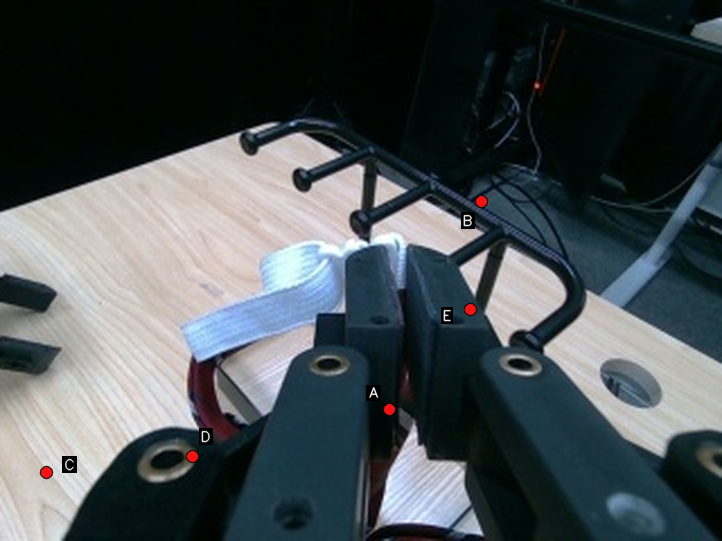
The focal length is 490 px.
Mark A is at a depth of 0.08 m.
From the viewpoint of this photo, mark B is 1.79 m away.
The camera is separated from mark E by 0.08 m.
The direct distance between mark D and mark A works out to 0.03 m.
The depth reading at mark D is 0.06 m.
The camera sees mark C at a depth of 0.31 m.
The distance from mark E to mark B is 1.78 m.
